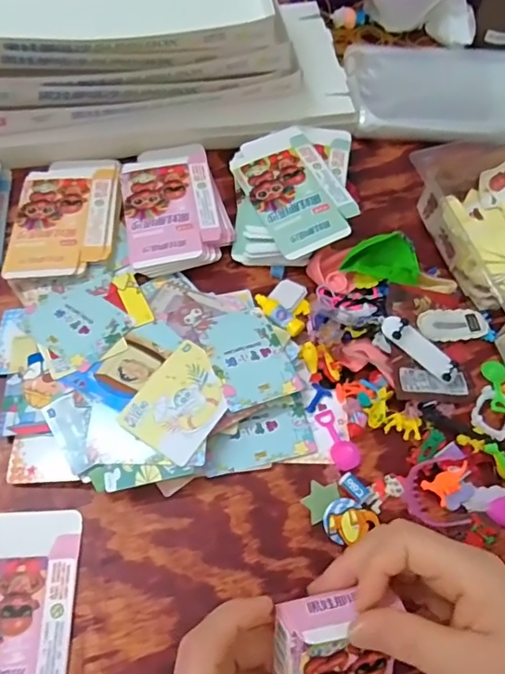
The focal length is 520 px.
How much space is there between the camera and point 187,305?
0.446 meters

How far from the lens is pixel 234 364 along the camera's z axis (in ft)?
1.354

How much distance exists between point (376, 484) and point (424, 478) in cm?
3.7

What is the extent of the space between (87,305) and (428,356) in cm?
28.5

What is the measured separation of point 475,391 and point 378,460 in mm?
104

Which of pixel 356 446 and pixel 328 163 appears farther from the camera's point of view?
pixel 328 163

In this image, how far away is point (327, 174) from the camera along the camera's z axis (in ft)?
1.604

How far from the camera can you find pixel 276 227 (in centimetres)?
46.3

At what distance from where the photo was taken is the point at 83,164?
520 mm

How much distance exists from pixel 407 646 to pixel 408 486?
15.1 cm

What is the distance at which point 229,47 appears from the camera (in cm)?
46.9

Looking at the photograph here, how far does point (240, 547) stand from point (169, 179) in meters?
0.337

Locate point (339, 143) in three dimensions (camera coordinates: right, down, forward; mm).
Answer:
(86, -192, 518)

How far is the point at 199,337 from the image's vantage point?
0.422 metres

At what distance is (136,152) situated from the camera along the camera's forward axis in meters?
0.526

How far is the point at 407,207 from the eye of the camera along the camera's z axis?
0.515 m

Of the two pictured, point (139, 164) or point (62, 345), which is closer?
point (62, 345)

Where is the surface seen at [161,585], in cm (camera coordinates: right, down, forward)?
(-6.2, 17.0, 35.7)

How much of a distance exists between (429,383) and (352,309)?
0.285 ft

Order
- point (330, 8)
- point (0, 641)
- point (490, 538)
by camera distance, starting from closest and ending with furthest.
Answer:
point (0, 641) < point (490, 538) < point (330, 8)

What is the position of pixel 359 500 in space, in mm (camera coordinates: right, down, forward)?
(77, 118, 376)

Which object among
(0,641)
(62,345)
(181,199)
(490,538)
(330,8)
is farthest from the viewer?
(330,8)

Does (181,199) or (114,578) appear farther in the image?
(181,199)
